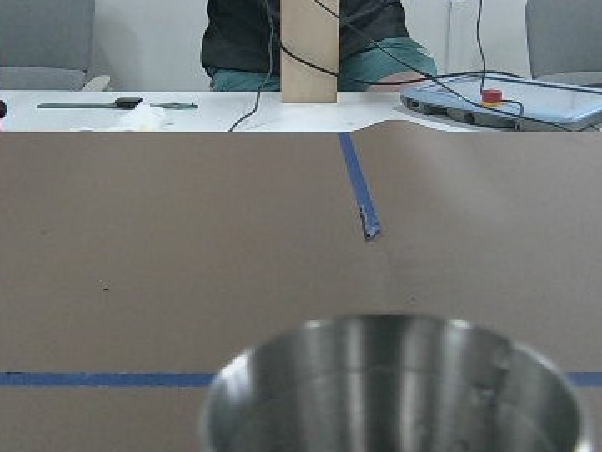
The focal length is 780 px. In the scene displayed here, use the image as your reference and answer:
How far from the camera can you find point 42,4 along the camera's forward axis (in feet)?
7.222

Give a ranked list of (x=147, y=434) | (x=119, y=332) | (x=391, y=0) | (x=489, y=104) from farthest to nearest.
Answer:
1. (x=391, y=0)
2. (x=489, y=104)
3. (x=119, y=332)
4. (x=147, y=434)

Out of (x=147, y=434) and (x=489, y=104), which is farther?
(x=489, y=104)

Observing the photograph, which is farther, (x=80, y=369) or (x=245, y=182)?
(x=245, y=182)

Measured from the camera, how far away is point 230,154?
633mm

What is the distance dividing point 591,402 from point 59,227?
0.320m

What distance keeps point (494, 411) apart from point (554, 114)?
0.940 meters

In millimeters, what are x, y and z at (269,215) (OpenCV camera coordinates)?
(-21, -7, 500)

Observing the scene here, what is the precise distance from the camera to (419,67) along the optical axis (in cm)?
152.9

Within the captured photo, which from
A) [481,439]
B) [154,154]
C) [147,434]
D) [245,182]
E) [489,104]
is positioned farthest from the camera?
[489,104]

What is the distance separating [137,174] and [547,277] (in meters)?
0.307

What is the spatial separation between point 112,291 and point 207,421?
0.200 meters

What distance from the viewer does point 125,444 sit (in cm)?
28.2

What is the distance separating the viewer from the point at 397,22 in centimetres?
161.2

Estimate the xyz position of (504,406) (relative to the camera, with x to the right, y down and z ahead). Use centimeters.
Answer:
(5.7, 5.0, 22.2)

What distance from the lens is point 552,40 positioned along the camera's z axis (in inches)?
86.59

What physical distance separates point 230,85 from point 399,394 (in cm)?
142.9

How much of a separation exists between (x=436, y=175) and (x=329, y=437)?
1.239 ft

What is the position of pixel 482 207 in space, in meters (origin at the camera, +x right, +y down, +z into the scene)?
(0.120, -0.012, 0.516)

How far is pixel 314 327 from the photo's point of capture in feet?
0.779

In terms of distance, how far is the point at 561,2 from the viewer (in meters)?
2.167

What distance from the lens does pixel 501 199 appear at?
531 millimetres

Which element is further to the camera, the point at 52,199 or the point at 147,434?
the point at 52,199
